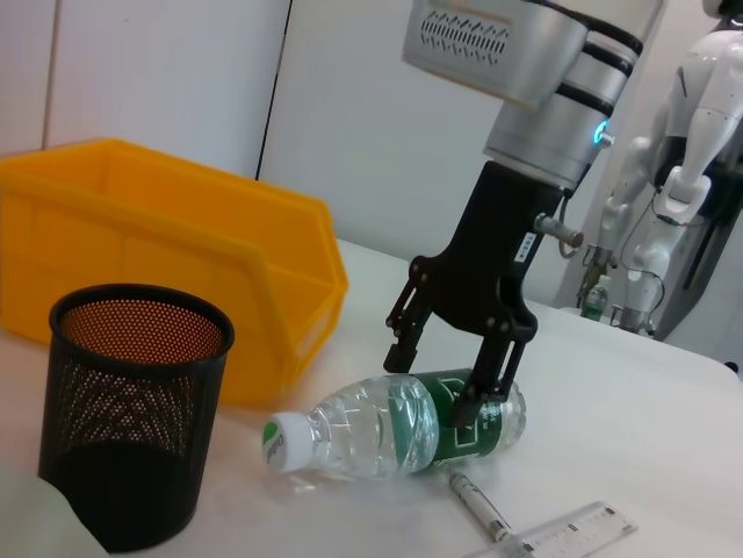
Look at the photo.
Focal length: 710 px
From this vantage point, how far off is the pen holder?
roughly 306 mm
What's the depth of the cap at column 287, row 430 in this frame?
roughly 385 mm
What's the z-distance of the ruler from the camera?
roughly 443 mm
How far should the jaws open to grab the cap at column 287, row 430?
roughly 29 mm
I'm wondering how far the cap at column 287, row 430 is from the bin at column 99, row 212.
roughly 176 mm
